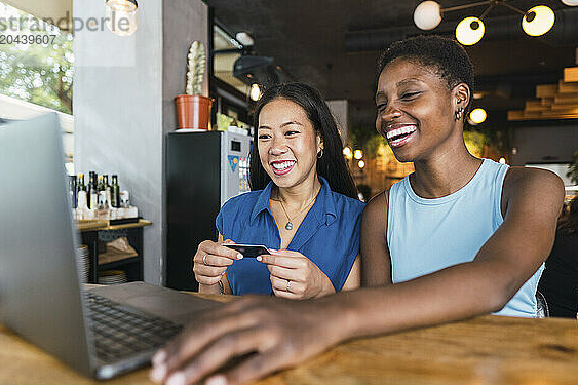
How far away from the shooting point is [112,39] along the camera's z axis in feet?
12.6

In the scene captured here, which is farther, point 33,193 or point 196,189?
point 196,189

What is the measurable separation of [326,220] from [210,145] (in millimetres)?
2234

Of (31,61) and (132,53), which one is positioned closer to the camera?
(132,53)

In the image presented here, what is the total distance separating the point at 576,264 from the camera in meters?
2.07

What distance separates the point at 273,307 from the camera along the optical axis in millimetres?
511

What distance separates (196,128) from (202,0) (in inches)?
62.4

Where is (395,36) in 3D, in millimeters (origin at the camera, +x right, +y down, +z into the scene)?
(1506, -2201, 5994)

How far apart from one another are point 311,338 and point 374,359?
0.11 meters

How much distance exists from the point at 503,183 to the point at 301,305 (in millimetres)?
867

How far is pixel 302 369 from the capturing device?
51 cm

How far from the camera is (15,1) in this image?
13.5 ft

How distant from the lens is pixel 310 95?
5.46ft

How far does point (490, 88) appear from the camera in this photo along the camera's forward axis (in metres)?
8.46

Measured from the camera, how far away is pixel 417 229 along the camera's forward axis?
125cm

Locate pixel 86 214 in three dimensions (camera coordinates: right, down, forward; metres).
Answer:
(-1.46, 0.16, 3.05)

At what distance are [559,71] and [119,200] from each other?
8.30 meters

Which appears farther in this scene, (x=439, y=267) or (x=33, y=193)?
(x=439, y=267)

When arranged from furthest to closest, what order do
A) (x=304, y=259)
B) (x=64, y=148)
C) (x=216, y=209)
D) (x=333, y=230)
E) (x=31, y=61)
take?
(x=31, y=61) > (x=216, y=209) > (x=333, y=230) > (x=304, y=259) > (x=64, y=148)

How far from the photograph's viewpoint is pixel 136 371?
0.51 meters

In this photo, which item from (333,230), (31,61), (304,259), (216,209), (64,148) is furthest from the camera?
(31,61)

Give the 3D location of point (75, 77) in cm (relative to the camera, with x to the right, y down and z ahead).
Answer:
(-198, -107, 393)

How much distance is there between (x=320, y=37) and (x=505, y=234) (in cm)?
633
